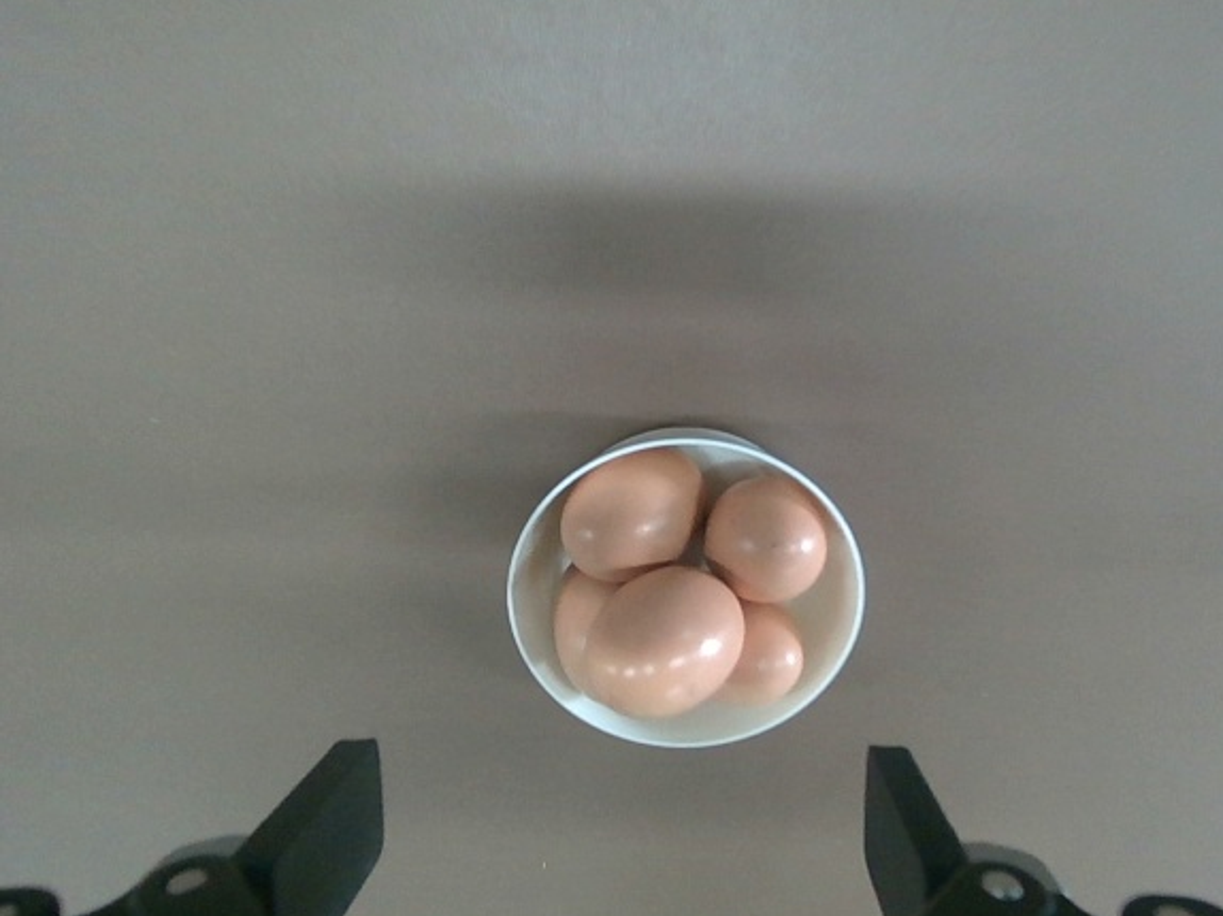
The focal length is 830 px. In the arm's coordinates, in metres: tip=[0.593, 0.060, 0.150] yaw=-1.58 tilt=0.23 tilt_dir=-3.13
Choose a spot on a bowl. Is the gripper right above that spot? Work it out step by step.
Bowl: pixel (704, 731)
Where the gripper would land: (647, 542)
Offset right in the picture ≈ 0.019 m
Offset up in the picture ≈ -0.081 m
Picture right, in the arm's axes = (cos(yaw), sin(yaw)) = (cos(-1.58), sin(-1.58)) = (-0.009, -1.000)
Picture up, in the arm's axes = (-sin(yaw), cos(yaw)) = (1.000, -0.009)
Move = offset right · picture right + offset up · picture up = 0.019 · (-0.009, -1.000) + (-0.081) · (1.000, -0.009) = (-0.081, -0.018) m
Goal = tip + move = (0.593, 0.060) + (-0.081, -0.018) = (0.512, 0.042) m
Length of the move = √((-0.081)² + (-0.018)²) = 0.083 m
Lined up (within 0.02 m)? 0.083 ≥ 0.02, so no
